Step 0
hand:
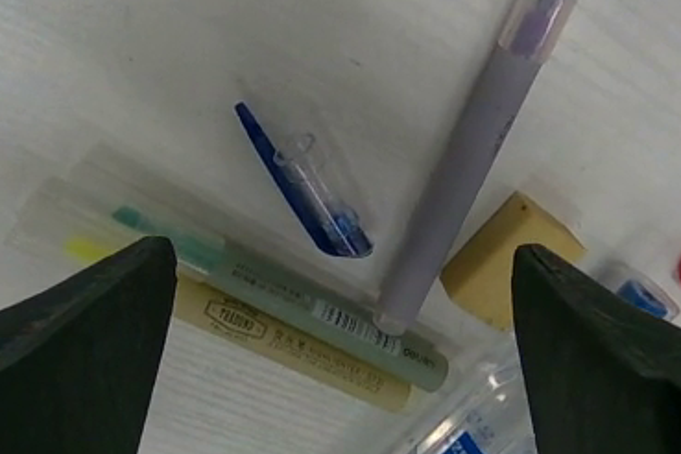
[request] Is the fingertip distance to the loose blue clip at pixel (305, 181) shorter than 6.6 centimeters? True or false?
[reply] true
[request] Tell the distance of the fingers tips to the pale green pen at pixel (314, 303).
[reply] 4.1 centimeters
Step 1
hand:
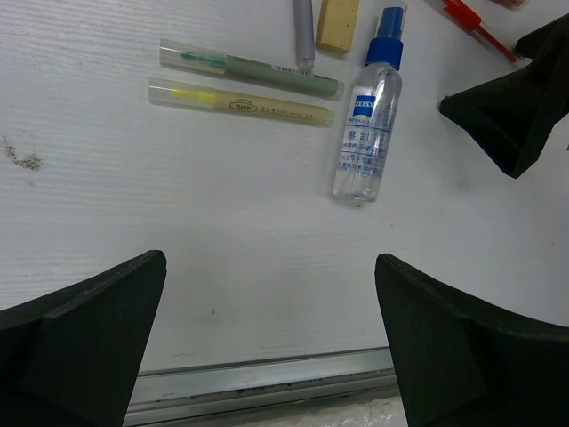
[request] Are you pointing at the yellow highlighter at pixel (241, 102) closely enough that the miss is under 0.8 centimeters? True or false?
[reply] false
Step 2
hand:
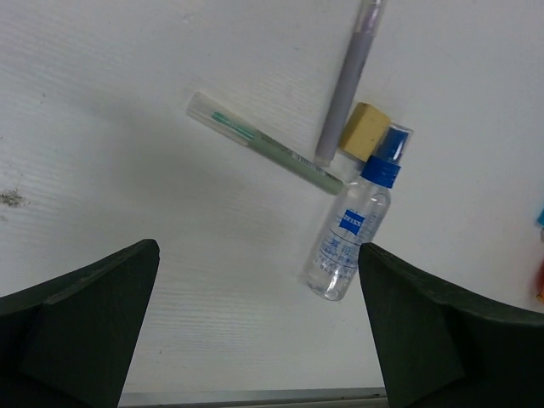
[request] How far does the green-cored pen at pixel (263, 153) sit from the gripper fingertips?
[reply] 7.0 centimeters
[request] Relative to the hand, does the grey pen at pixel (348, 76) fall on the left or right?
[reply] right
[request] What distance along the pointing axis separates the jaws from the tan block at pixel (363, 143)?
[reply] 8.8 centimeters
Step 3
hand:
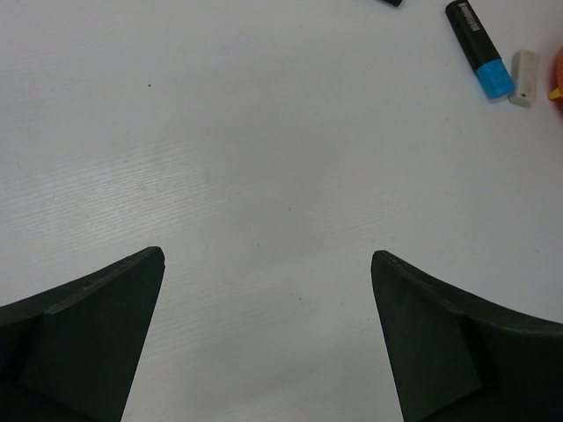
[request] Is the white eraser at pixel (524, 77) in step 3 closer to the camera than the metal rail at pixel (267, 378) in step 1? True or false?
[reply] false
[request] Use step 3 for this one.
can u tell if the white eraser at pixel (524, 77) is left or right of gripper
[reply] right
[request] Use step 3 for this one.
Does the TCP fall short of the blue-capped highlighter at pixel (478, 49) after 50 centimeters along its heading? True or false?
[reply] false
